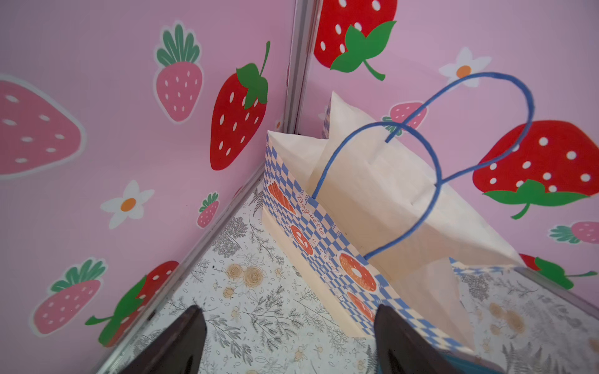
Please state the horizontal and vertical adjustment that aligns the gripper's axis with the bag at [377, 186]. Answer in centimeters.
12.4 centimeters right, then 4.0 centimeters down.
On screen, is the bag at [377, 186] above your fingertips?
Yes.
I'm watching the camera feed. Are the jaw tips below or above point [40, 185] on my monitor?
Below.
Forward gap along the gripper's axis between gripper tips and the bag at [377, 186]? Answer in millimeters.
About 214 millimeters.
